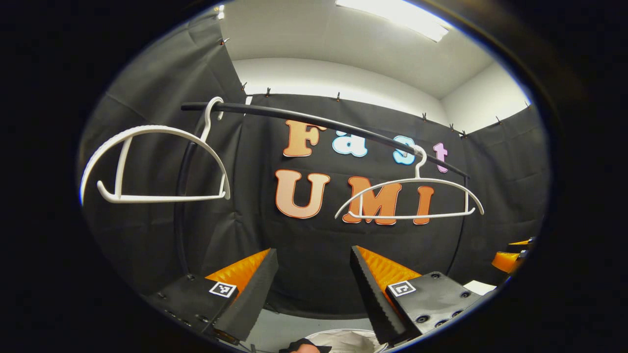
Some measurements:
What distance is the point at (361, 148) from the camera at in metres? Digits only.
0.961

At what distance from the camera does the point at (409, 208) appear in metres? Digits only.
0.833

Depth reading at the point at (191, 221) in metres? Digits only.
0.569

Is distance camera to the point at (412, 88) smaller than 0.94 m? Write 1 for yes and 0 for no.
0

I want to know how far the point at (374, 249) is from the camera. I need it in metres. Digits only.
0.802

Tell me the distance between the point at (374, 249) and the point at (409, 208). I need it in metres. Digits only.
0.363

